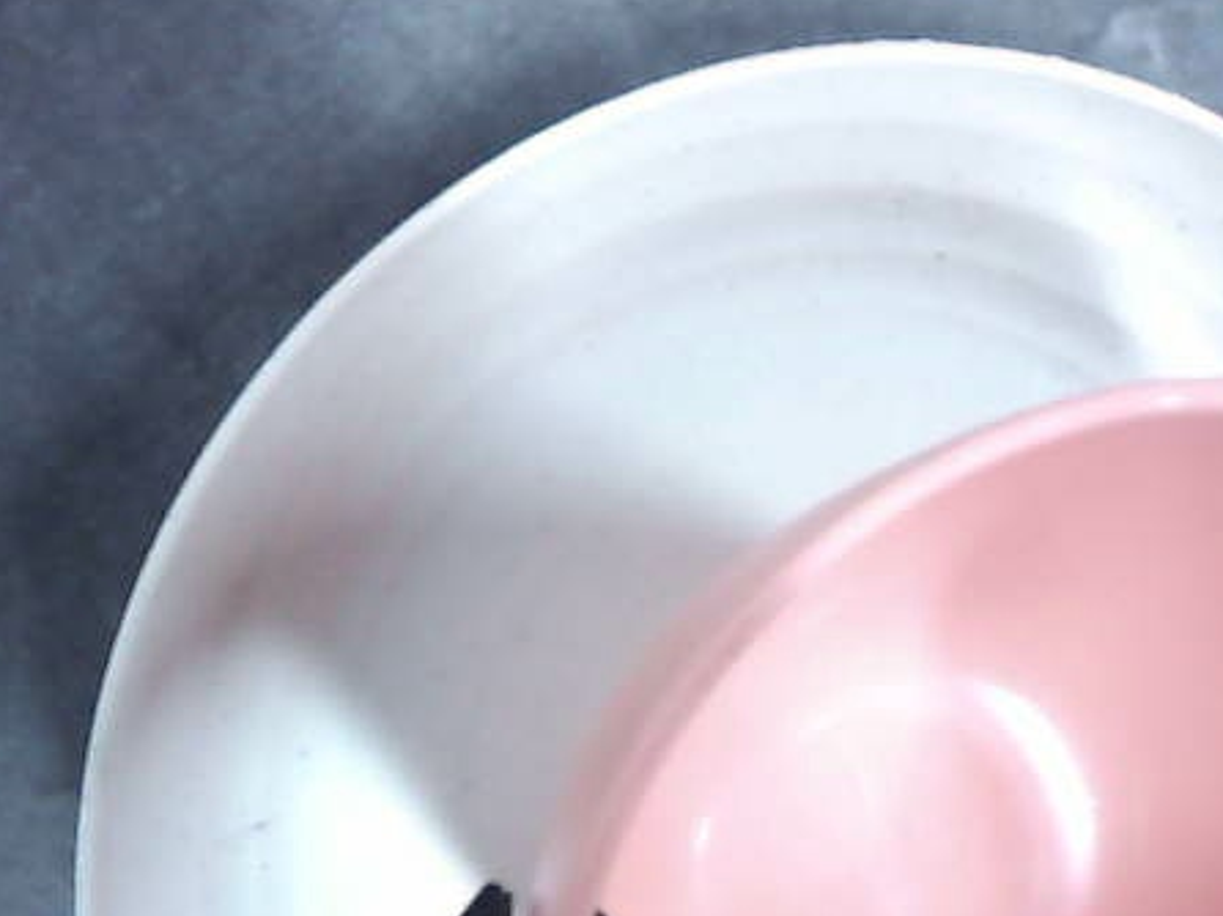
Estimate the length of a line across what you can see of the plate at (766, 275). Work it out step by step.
Physical size ≈ 16.4 cm
Opposite edges: (81, 849), (1195, 107)
Size in pixels = √((1195 − 81)² + (849 − 107)²) = 1338 px
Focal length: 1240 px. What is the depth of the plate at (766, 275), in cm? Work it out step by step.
Distance from the camera = focal length × physical size / size in pixels = 1240 × 16.4 / 1338 = 15.2 cm
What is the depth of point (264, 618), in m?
0.152
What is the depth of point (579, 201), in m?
0.150
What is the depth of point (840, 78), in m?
0.150
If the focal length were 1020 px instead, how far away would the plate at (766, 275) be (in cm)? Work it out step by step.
Distance from the camera = focal length × physical size / size in pixels = 1020 × 16.4 / 1338 = 12.5 cm
